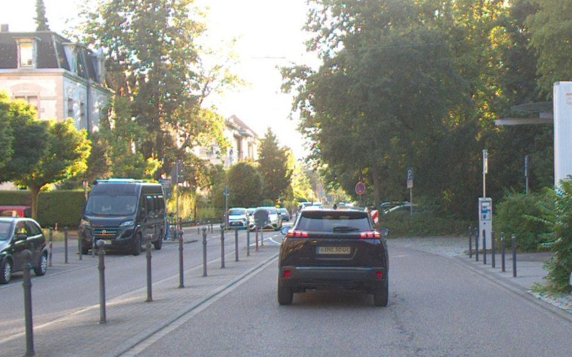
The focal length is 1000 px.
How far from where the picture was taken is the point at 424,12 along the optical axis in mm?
58562

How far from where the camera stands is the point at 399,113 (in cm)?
5897

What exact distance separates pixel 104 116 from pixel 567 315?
69.0 metres

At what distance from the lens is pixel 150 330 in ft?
40.6

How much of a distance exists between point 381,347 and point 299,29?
41383 millimetres

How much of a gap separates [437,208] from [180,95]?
35.2m

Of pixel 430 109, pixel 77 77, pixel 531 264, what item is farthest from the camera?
pixel 77 77

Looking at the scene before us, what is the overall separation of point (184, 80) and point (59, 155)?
3219cm

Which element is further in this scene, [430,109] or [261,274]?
[430,109]

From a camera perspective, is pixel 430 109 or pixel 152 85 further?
pixel 152 85

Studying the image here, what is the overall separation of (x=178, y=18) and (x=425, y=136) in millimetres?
36019

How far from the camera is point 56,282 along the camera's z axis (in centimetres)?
2368

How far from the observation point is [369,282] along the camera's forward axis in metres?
14.9

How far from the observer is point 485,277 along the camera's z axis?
2235cm

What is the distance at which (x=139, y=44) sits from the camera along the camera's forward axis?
7930 centimetres

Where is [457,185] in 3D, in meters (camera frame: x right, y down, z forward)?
(8.57, 0.32, 49.63)

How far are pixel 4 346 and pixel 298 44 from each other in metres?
41.4

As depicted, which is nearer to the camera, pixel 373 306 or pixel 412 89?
pixel 373 306

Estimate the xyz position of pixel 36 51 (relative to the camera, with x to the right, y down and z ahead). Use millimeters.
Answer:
(-16953, -8262, 70877)

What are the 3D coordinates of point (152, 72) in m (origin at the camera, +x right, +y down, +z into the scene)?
(-10.16, -7.78, 78.58)

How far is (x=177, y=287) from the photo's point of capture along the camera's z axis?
63.4ft

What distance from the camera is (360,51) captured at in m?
48.2

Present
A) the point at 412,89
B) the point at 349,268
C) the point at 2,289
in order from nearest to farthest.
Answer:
the point at 349,268
the point at 2,289
the point at 412,89
